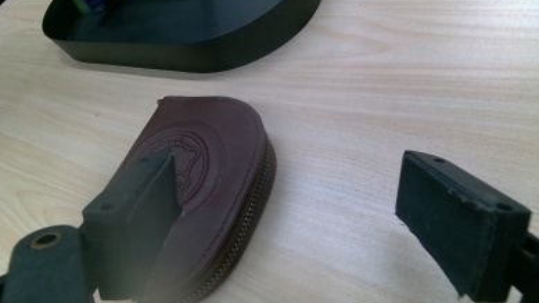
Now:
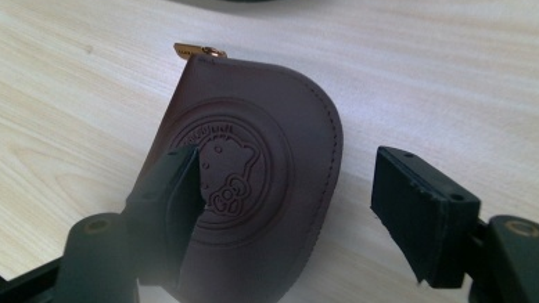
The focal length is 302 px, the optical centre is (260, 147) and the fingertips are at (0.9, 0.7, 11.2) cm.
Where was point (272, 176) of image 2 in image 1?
[207, 170]
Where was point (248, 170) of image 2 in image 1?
[190, 167]
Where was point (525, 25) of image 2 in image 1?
[407, 63]
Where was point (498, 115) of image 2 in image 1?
[398, 123]
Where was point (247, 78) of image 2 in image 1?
[199, 106]
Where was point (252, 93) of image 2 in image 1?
[201, 115]
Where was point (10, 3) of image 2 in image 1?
[51, 92]
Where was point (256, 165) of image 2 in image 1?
[196, 163]
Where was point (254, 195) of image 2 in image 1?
[191, 186]
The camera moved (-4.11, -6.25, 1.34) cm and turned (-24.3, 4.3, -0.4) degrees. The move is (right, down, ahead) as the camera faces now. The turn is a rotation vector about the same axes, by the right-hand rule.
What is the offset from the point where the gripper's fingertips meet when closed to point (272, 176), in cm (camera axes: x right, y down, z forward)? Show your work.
Same point in image 1: (207, 170)
Lens distortion: small
Without the rotation = (207, 170) rotated by (24.3, -4.3, 0.4) degrees = (179, 36)
Shift in y = 36 − 176 = -140 px
Pixels from centre = 36 − 147 = -111 px
Depth = (focal length × move down − pixels from centre × move ahead) ÷ shift = (302 × (-6.25) − (-111) × 1.34) ÷ (-140) = (-1887.5 − (-148.74)) ÷ (-140) = -1738.76 ÷ (-140) = 12.4 cm
Right of the camera = (x − centre x) × depth ÷ focal length = (272 − 260) × 12.4 ÷ 302 = 0.5 cm
Down from the camera = (y − centre y) × depth ÷ focal length = (176 − 147) × 12.4 ÷ 302 = 1.2 cm
From the fingertips = (right, down, depth) − fingertips = (0.5, 1.2, 12.4) − (0.9, 0.7, 11.2) = (-0.4, 0.5, 1.2) cm
Between the fingers? maybe
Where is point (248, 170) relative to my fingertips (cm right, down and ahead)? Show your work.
Same point in image 1: (190, 167)
Lens distortion: small
Without the rotation = (190, 167) rotated by (24.3, -4.3, 0.4) degrees = (160, 32)
Shift in y = 32 − 170 = -138 px
Pixels from centre = 32 − 147 = -115 px
Depth = (focal length × move down − pixels from centre × move ahead) ÷ shift = (302 × (-6.25) − (-115) × 1.34) ÷ (-138) = (-1887.5 − (-154.1)) ÷ (-138) = -1733.4 ÷ (-138) = 12.6 cm
Right of the camera = (x − centre x) × depth ÷ focal length = (248 − 260) × 12.6 ÷ 302 = -0.5 cm
Down from the camera = (y − centre y) × depth ÷ focal length = (170 − 147) × 12.6 ÷ 302 = 1.0 cm
From the fingertips = (right, down, depth) − fingertips = (-0.5, 1.0, 12.6) − (0.9, 0.7, 11.2) = (-1.4, 0.3, 1.4) cm
Between the fingers? maybe
